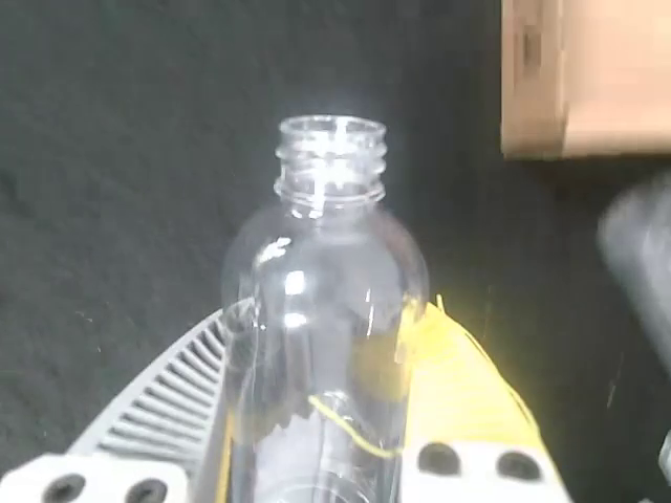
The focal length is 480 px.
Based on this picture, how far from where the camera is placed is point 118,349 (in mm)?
199

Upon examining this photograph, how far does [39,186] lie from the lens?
19.6 cm

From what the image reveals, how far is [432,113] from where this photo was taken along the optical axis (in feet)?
0.579

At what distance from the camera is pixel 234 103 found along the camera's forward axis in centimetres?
18.4

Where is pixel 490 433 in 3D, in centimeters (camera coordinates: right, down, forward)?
(3.0, 3.4, 8.6)

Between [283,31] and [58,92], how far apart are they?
3.68 inches

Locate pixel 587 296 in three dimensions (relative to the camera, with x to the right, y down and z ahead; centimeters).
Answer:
(9.8, 1.9, 17.8)

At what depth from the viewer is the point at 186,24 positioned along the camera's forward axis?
18.2cm

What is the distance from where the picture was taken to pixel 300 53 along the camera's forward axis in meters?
0.179

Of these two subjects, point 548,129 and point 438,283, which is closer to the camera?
point 548,129

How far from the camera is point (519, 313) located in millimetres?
181

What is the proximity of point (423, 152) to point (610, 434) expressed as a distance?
12.9 cm

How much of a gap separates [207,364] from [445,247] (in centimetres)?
10.8

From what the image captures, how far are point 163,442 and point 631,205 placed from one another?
0.169m

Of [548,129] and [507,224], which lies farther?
[507,224]

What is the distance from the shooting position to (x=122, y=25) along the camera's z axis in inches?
7.28
